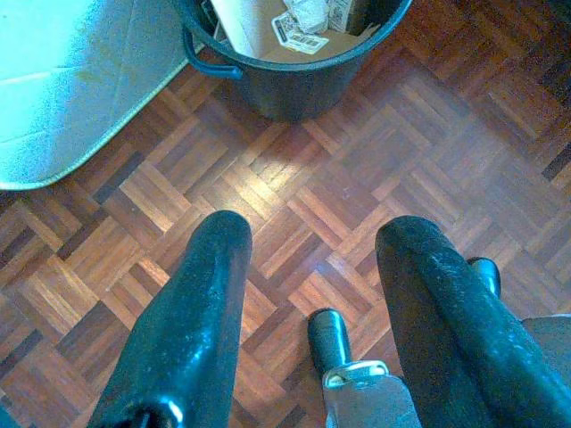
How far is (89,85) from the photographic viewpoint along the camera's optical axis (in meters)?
0.51

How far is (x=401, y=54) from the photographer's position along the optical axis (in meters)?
0.68

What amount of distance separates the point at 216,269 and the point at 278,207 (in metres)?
0.60

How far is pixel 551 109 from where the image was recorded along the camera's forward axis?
2.190 ft

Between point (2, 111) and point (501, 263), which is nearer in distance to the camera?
point (2, 111)

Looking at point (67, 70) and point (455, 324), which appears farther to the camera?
point (67, 70)

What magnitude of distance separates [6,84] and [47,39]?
2.79 inches

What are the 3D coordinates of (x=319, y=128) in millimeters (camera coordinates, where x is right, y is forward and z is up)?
(62, 676, 162)

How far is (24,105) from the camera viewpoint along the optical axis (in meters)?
0.45

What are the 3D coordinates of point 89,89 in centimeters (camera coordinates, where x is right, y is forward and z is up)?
(-28.6, 51.9, 18.3)

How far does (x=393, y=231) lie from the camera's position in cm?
9.3

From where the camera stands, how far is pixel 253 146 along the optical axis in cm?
67.6

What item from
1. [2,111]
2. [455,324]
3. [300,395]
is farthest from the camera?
[300,395]

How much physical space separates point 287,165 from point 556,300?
0.54 metres

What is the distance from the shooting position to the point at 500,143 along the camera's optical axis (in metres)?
0.67

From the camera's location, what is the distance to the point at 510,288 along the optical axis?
64.6 centimetres

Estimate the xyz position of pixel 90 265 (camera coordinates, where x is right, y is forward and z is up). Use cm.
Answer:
(-36.2, 66.1, -9.2)

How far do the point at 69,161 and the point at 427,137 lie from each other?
64.2 centimetres

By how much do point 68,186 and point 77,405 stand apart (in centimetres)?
39.5

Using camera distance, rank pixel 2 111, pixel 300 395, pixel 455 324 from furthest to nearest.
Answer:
pixel 300 395 > pixel 2 111 > pixel 455 324

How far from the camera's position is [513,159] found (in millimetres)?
663

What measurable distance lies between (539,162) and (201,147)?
63.1cm

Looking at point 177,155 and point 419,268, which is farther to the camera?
point 177,155
